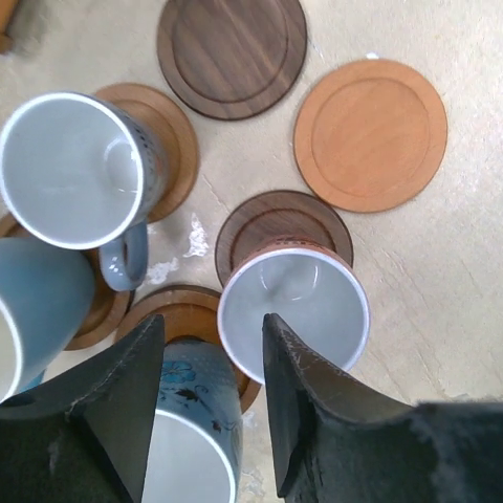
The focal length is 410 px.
<question>Hit the light brown coaster @ (x=371, y=125) from its right side, as seen in the image: would it move toward the picture's middle?</question>
<answer>yes</answer>
<question>Going by the picture, should the light brown coaster @ (x=371, y=125) be shifted left or right to make it less off-centre?</question>
<answer>left</answer>
